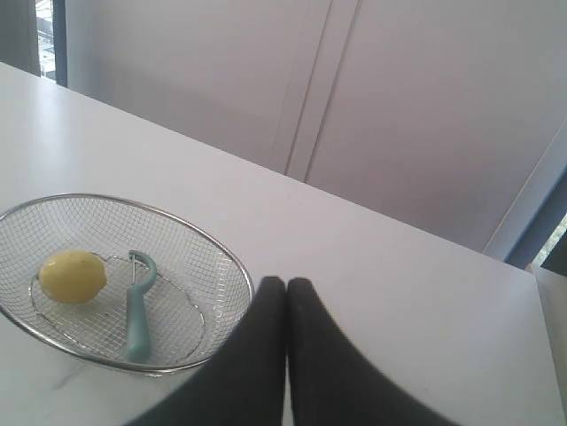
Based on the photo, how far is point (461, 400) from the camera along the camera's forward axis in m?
0.508

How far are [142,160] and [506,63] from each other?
2.728 ft

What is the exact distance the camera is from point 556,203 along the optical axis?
1129mm

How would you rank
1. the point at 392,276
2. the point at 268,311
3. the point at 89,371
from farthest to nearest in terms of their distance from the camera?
the point at 392,276, the point at 89,371, the point at 268,311

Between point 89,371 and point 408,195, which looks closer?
point 89,371

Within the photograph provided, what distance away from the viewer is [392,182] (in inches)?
49.41

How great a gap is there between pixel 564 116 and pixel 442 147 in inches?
10.83

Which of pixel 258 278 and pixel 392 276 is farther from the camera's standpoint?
pixel 392 276

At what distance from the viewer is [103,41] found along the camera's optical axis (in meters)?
1.326

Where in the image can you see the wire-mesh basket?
(233, 264)

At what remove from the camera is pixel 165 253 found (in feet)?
1.875

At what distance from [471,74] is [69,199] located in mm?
916

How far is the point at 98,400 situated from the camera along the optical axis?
0.417 metres

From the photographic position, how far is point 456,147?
45.02 inches

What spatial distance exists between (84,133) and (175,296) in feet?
1.430

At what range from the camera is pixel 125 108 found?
1417 millimetres

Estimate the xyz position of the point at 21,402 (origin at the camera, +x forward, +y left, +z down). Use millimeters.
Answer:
(400, 238, 189)

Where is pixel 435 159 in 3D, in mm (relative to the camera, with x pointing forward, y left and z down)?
(1178, -410, -94)
